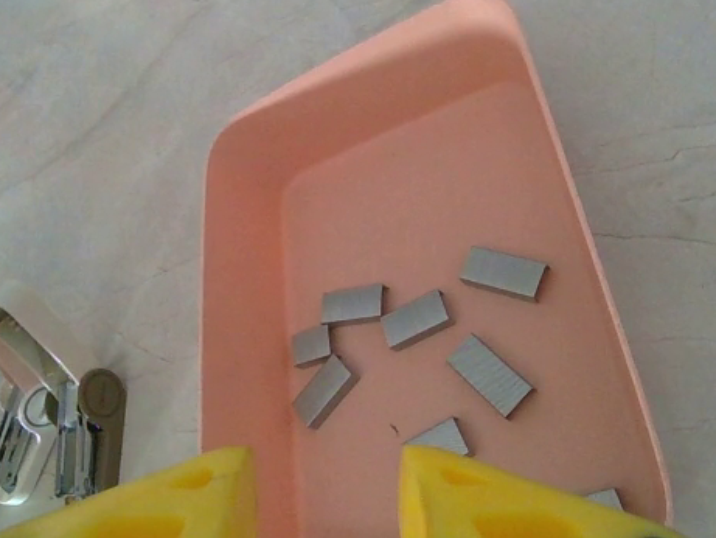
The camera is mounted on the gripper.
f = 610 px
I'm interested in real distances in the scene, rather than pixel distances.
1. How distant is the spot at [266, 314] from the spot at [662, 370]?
5.4 inches
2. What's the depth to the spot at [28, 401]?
11.3 inches
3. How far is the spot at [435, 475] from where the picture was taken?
3.2 inches
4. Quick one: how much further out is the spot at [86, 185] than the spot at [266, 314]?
5.2 inches
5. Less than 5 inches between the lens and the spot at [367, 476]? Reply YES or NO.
NO
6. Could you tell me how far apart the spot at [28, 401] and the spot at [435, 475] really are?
10.7 inches
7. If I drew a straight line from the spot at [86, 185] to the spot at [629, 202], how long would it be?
12.4 inches
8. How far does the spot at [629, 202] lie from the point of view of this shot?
7.8 inches
